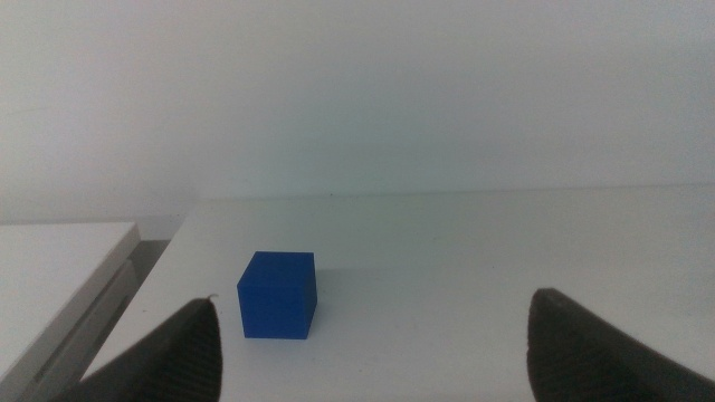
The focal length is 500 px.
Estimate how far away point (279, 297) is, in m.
0.386
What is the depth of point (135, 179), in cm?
63.6
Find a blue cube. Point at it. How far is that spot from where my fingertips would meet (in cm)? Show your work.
Where the fingertips would meet: pixel (378, 325), depth: about 11.9 cm
Blue cube: pixel (277, 293), depth: about 38.4 cm
Ahead = object depth - fingertip depth = 38.4 - 11.9 = 26.5 cm
Right of the fingertips: about -6.9 cm
Down from the fingertips: about 4.0 cm
Distance = sqrt(ahead^2 + right^2 + down^2) = sqrt(26.5^2 + (-6.9)^2 + 4.0^2) = 27.7 cm
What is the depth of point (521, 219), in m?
0.571
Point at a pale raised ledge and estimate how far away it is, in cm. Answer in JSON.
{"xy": [67, 280], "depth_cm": 49.1}
